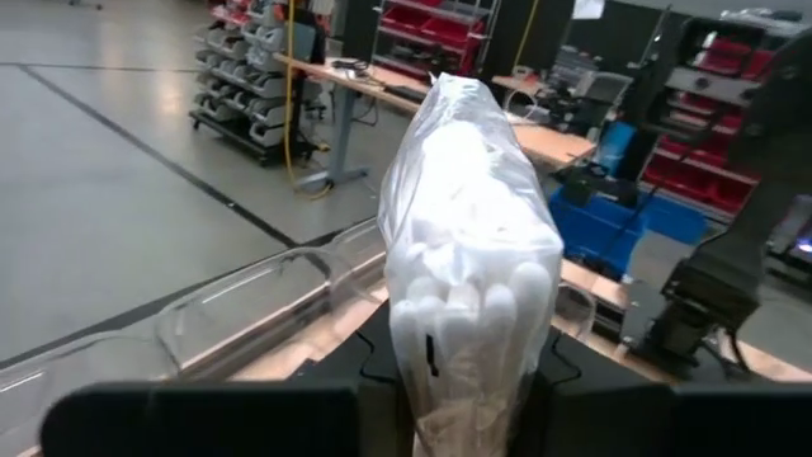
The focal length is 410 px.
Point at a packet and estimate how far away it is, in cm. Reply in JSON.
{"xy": [472, 254], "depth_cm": 6.4}
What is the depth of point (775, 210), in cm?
44.8
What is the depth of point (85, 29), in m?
4.336
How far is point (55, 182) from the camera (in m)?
2.118
